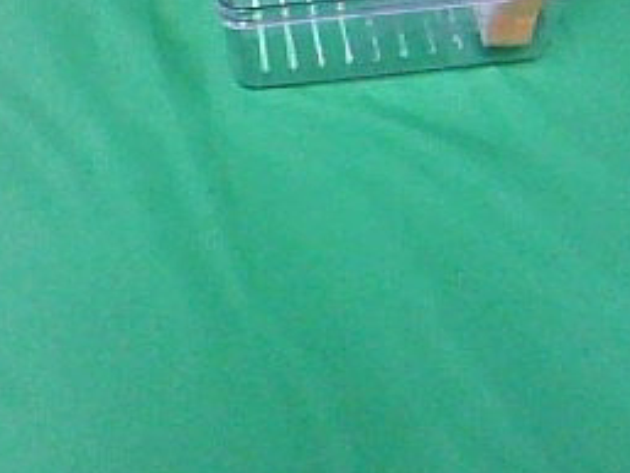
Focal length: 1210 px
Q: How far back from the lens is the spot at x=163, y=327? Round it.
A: The spot at x=163, y=327 is at a depth of 41 centimeters.
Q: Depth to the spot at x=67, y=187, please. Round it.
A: The depth of the spot at x=67, y=187 is 44 centimeters.
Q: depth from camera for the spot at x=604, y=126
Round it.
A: Seen from the camera, the spot at x=604, y=126 lies at a depth of 45 centimeters.
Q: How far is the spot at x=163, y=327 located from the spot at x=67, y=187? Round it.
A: Between the spot at x=163, y=327 and the spot at x=67, y=187, the distance is 7 centimeters.
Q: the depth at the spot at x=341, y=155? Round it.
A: Along the camera's viewing axis, the spot at x=341, y=155 is 44 centimeters out.
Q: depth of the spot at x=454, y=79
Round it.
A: Measured from the camera, the spot at x=454, y=79 is 46 centimeters away.
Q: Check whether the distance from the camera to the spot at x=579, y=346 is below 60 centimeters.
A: Yes
